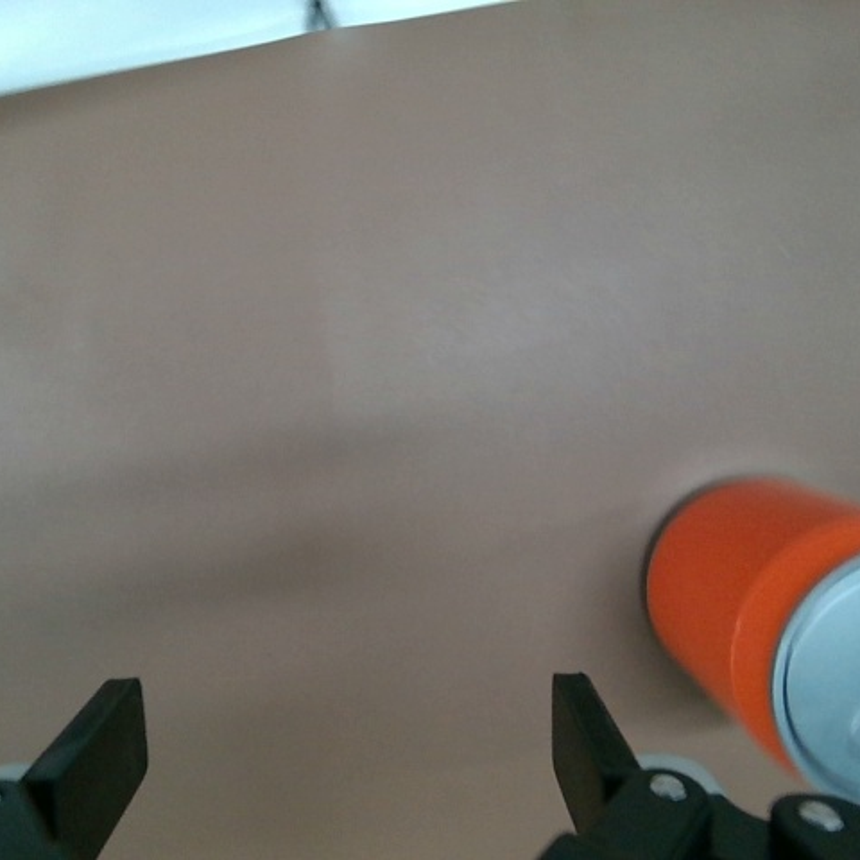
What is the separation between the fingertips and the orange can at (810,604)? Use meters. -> The fingertips are 0.341 meters from the orange can at (810,604).
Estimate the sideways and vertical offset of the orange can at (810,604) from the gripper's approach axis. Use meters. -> In the gripper's frame, pointing the fingers straight at the orange can at (810,604) calls for a shift of 0.251 meters to the right and 0.065 meters down.
